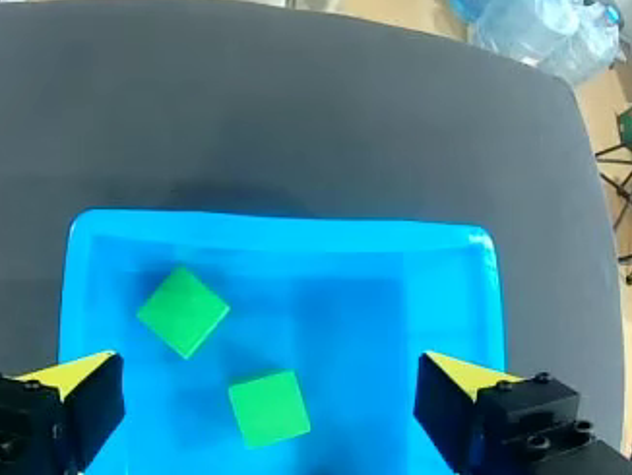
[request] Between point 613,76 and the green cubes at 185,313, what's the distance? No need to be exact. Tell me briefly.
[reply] Close to 2290 millimeters.
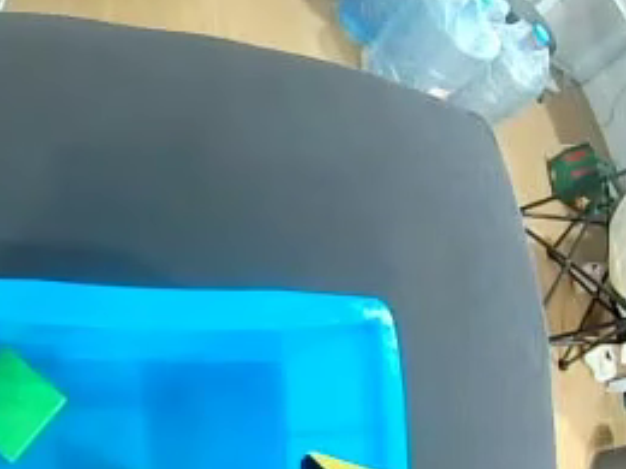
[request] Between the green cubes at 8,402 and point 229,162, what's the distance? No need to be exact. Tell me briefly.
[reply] Close to 159 millimeters.
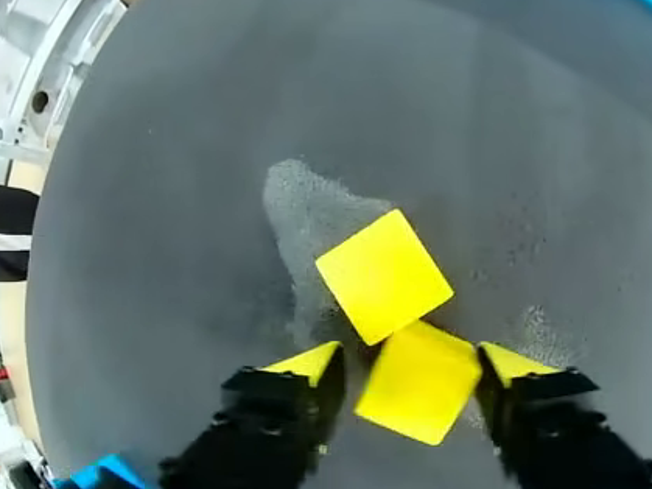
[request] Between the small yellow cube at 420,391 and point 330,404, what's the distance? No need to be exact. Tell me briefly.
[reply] Close to 29 millimeters.
